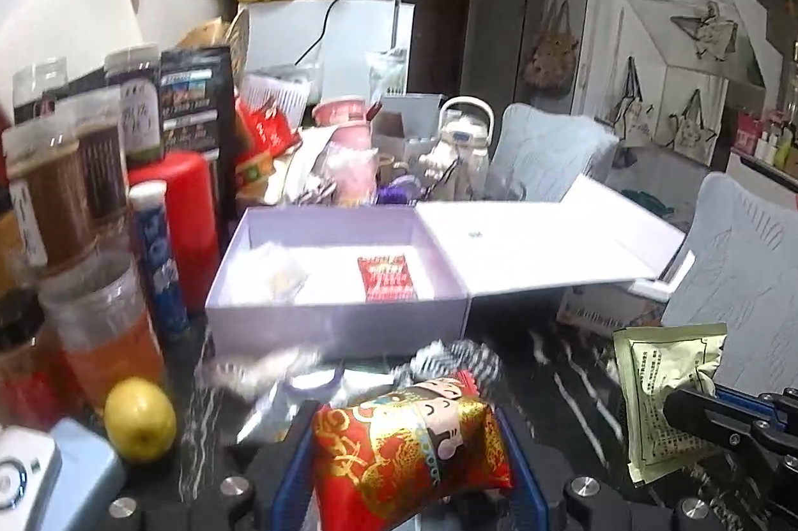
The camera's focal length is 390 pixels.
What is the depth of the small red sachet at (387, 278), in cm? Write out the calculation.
Actual span ≈ 5.4 cm
Opposite edges: (362, 280), (410, 277)
Apparent span = √((410 − 362)² + (280 − 277)²) = 48 px
Depth = focal length × actual span / apparent span = 390 × 5.4 / 48 = 43.9 cm
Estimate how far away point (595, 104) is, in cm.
173.6
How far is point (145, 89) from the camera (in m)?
0.252
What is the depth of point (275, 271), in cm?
39.3
